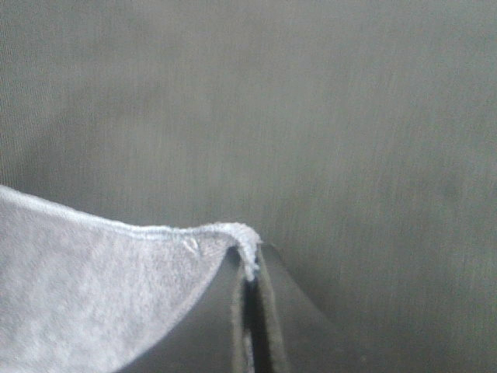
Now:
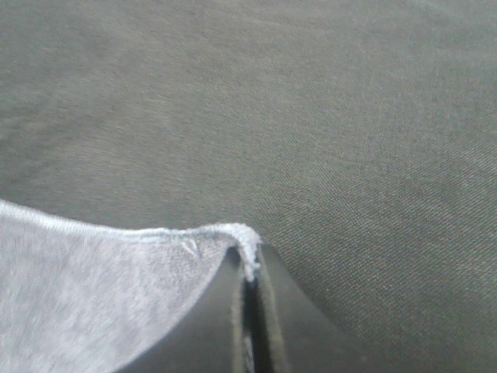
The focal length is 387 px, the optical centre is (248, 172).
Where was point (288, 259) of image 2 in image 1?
[308, 248]
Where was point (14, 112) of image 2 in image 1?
[70, 100]
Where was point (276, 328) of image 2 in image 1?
on the gripper
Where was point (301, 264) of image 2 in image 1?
[319, 253]
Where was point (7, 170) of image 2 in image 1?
[68, 154]
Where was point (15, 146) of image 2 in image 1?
[73, 133]
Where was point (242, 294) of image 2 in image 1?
on the gripper
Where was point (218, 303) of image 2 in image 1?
on the gripper
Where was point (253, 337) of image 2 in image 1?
on the gripper
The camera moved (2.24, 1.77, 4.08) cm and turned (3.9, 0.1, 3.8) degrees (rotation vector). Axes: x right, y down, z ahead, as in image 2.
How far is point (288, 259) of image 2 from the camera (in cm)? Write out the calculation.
In image 1: (308, 248)
Lens distortion: small
With the camera's turn undone = (308, 248) rotated by (-3.9, -0.1, -3.8) degrees = (314, 272)
Parallax in x = 314 - 288 = 26 px
Pixels from centre = 314 - 248 = 66 px
Depth = (focal length * move right - pixels from centre * move ahead) / parallax = (387 * 2.24 - 66 * 4.08) / 26 = (866.88 - 269.28) / 26 = 597.6 / 26 = 23.0 cm
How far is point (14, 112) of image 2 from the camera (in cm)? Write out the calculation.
In image 1: (70, 100)
Lens distortion: small
With the camera's turn undone = (70, 100) rotated by (-3.9, -0.1, -3.8) degrees = (67, 139)
Parallax in x = 67 - 14 = 53 px
Pixels from centre = 67 - 248 = -181 px
Depth = (focal length * move right - pixels from centre * move ahead) / parallax = (387 * 2.24 - (-181) * 4.08) / 53 = (866.88 - (-738.48)) / 53 = 1605.36 / 53 = 30.3 cm
